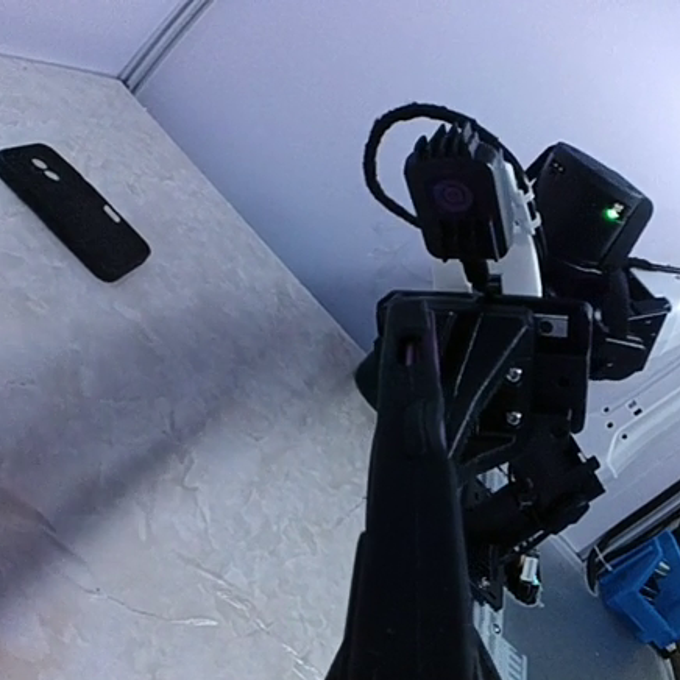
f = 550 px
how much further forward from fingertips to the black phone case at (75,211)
33.2 cm forward.

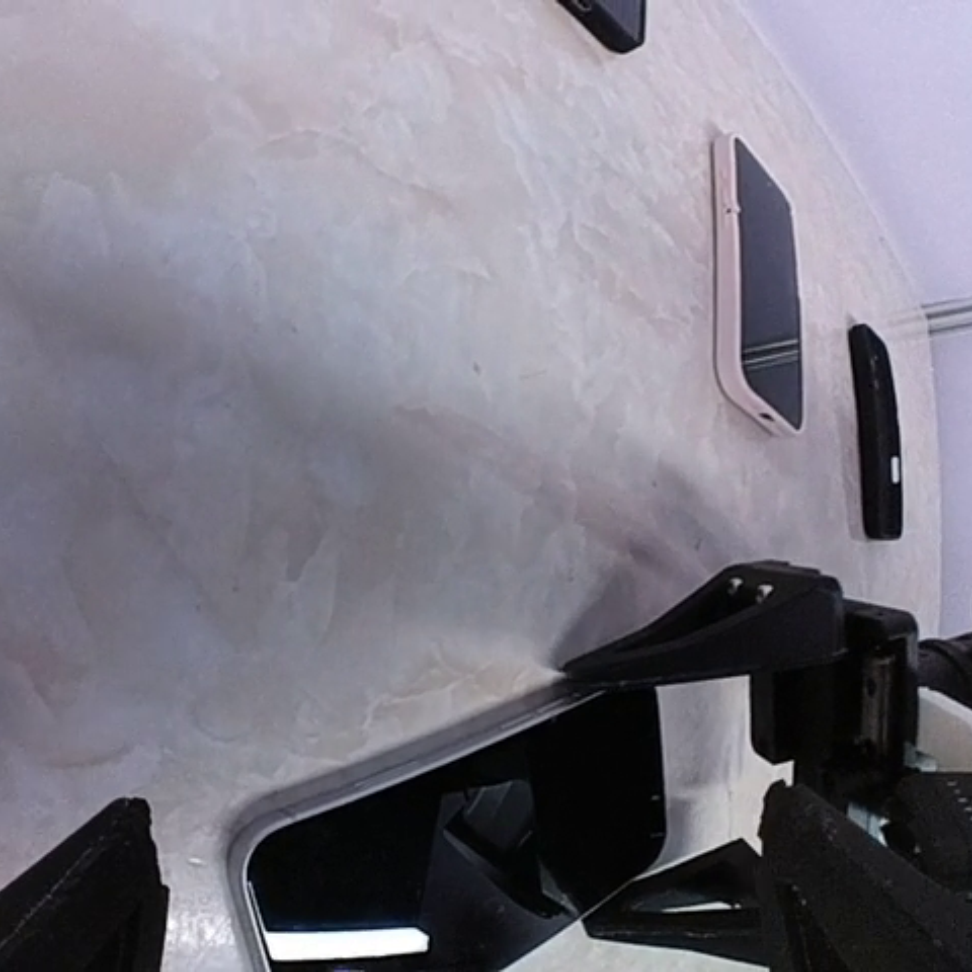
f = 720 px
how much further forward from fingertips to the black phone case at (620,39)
25.5 cm forward.

